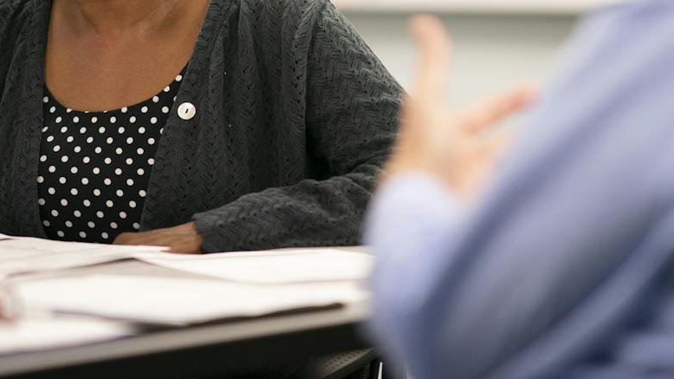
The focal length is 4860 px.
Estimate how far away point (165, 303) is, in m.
4.163
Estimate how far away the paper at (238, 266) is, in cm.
429.3
